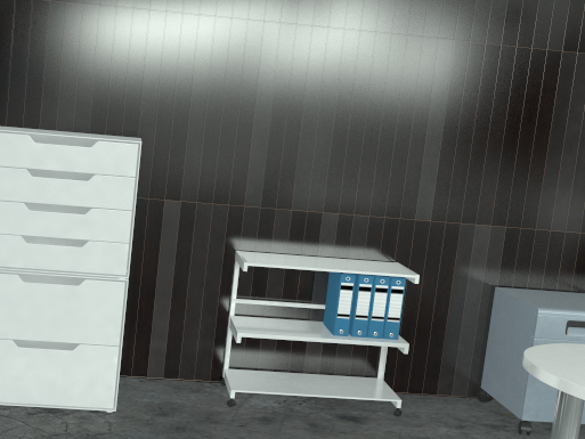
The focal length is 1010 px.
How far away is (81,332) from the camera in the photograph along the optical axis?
13.9ft

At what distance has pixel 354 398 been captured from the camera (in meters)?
4.65

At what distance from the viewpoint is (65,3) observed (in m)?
4.63

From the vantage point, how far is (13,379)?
4.22 m

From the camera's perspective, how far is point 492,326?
5.07 metres

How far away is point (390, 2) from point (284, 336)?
5.47 ft

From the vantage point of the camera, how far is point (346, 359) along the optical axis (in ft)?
16.6

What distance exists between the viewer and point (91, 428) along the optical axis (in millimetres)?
4071

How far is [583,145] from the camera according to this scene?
16.7 feet

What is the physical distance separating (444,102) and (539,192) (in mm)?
664

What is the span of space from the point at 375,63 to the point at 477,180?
30.1 inches

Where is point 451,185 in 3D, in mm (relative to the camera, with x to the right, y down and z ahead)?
(772, -167, 4997)

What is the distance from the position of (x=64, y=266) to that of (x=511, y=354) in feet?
6.93

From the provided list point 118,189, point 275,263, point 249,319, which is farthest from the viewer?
point 249,319

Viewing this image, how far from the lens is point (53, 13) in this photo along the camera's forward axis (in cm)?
463

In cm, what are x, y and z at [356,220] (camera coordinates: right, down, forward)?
(31, 1, 495)

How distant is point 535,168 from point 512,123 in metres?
0.25

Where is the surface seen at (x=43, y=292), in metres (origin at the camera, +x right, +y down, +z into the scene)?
(-1.04, 0.31, 4.18)

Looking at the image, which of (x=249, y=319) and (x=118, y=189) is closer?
(x=118, y=189)

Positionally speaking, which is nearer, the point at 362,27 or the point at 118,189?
the point at 118,189

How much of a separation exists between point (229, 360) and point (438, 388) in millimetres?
1071

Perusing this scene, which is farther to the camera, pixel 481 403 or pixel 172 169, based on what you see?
pixel 481 403

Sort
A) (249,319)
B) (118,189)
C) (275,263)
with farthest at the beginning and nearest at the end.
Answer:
(249,319) > (275,263) > (118,189)
